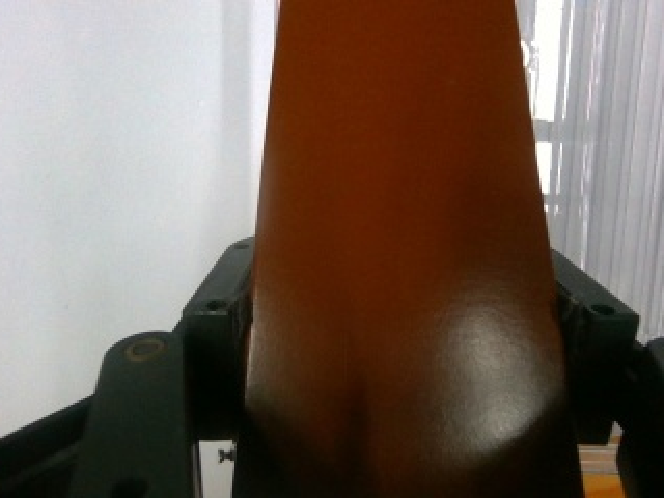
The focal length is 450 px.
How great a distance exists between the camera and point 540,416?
0.07 meters

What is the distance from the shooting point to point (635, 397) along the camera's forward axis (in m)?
0.07

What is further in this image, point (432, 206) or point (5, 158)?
point (5, 158)

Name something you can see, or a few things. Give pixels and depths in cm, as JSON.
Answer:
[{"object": "brown pouch", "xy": [405, 258], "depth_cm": 7.2}]

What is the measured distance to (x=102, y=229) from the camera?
0.20m

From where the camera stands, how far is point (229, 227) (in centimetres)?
19.6

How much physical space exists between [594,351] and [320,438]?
4.6 cm

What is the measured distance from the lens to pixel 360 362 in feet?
0.24

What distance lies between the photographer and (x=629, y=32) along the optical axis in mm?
178

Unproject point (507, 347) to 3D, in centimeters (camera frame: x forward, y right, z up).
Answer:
(7.1, 2.8, -1.6)

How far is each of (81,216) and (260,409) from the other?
0.17m

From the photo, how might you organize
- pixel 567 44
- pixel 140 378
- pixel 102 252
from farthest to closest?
1. pixel 102 252
2. pixel 567 44
3. pixel 140 378

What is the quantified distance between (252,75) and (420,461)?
0.541 feet

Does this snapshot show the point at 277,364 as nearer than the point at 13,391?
Yes

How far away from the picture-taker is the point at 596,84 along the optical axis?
0.18 meters

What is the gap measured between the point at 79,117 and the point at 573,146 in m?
0.21

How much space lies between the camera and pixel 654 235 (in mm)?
188

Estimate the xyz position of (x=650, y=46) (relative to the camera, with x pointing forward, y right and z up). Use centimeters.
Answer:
(17.9, 12.9, 8.2)
